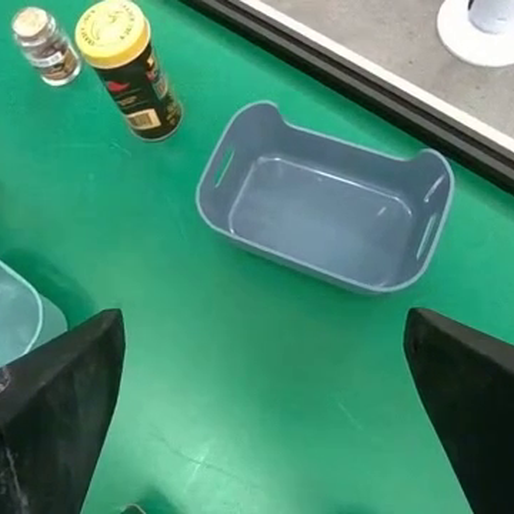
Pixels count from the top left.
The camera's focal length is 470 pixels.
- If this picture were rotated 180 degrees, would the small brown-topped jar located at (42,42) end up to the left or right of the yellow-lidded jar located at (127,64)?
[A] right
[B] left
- A
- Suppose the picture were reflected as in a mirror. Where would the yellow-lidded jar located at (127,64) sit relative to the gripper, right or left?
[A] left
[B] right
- B
